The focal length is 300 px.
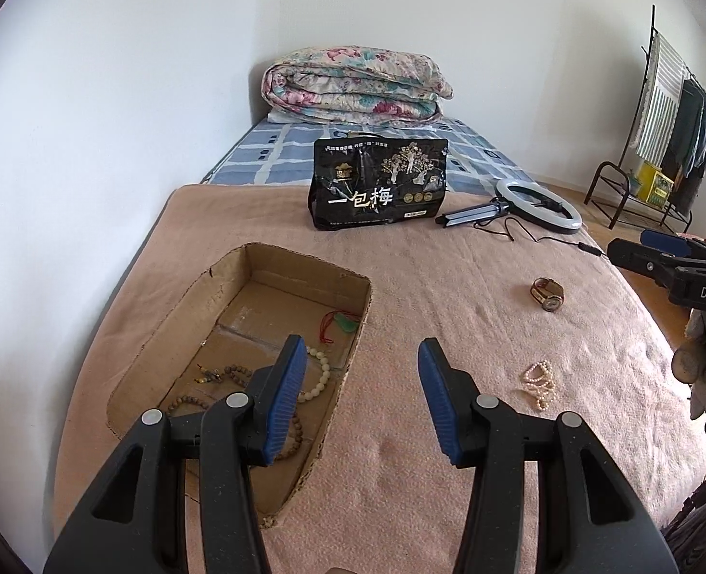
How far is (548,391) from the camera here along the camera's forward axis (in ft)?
0.926

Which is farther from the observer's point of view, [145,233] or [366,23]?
[366,23]

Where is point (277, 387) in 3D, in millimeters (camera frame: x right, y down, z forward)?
(-23, 31, 86)

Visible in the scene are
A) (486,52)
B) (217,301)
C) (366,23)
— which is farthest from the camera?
(486,52)

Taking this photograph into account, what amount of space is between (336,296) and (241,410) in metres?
0.268

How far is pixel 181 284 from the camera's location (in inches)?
14.10

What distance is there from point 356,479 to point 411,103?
1.201 m

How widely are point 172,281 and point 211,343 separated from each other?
0.135 meters

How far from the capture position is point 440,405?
0.085 meters

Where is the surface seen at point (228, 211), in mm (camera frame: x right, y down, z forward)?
(-227, -134, 493)

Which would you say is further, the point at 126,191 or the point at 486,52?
the point at 486,52

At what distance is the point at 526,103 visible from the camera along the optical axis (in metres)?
1.328

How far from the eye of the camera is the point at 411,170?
18.19 inches

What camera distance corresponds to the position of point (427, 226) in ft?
1.673

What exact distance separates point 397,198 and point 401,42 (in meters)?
1.290

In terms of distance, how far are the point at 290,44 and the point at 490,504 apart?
1.691 metres

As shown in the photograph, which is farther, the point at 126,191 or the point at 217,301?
the point at 126,191

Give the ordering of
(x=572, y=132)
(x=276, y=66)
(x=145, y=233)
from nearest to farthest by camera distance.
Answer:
(x=145, y=233) < (x=276, y=66) < (x=572, y=132)

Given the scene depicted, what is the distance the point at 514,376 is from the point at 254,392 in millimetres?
316

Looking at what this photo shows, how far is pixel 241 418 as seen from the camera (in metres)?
0.072

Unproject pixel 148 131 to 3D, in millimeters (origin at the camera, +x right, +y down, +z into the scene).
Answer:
(-363, -263, 376)

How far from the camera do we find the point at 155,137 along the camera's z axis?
403 mm

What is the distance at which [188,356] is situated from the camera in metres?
0.274
